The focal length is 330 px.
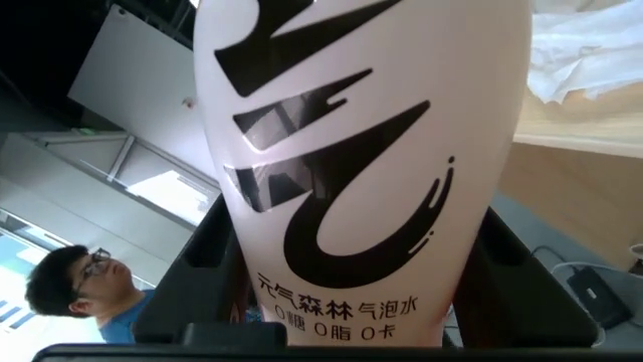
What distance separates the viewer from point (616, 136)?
0.269 meters

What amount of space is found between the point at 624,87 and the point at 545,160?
0.864 m

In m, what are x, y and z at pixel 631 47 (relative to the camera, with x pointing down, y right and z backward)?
(-0.109, 0.254, -0.265)

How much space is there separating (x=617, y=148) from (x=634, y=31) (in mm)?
98

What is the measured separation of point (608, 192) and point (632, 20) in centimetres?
99.6

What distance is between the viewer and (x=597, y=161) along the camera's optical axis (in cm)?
97.5

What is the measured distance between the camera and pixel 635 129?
0.845 feet

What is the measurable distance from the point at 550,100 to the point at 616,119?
0.066m

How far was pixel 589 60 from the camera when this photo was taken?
0.294 m

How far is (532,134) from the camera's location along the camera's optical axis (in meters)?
0.361

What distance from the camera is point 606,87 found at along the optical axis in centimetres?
26.8

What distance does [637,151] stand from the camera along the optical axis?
0.824ft

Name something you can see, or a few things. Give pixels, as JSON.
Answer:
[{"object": "bottle", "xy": [351, 151]}]

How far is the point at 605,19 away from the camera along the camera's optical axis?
0.296 meters

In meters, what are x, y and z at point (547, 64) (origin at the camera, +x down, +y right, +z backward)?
(-0.120, 0.235, -0.335)
